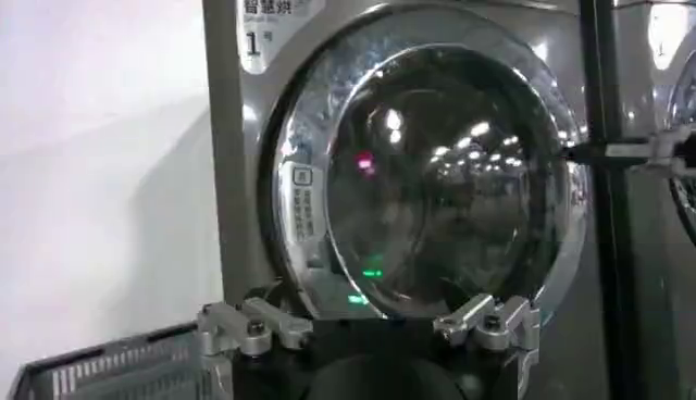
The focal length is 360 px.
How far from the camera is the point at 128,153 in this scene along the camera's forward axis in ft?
3.661

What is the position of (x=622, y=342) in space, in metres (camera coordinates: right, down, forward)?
(0.521, 0.268, 0.670)

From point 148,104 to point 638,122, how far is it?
50.56 inches

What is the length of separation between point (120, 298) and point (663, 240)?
1348 mm

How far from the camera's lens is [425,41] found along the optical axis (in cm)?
53.0

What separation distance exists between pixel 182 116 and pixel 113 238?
1.438 ft

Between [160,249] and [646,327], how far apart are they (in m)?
1.239

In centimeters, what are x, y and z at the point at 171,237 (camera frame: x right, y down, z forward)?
(-56.0, 11.9, 114.8)

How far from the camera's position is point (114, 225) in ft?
3.559

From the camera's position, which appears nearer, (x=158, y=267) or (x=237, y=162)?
(x=237, y=162)

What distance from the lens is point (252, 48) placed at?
18.84 inches

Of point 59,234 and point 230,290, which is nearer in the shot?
point 230,290

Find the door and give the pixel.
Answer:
[430, 179]

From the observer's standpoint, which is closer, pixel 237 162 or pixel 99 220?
pixel 237 162

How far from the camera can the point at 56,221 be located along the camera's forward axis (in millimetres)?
1028

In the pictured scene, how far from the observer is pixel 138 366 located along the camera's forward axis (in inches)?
39.66

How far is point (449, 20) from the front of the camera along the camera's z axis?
21.08 inches

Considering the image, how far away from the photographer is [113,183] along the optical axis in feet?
3.584
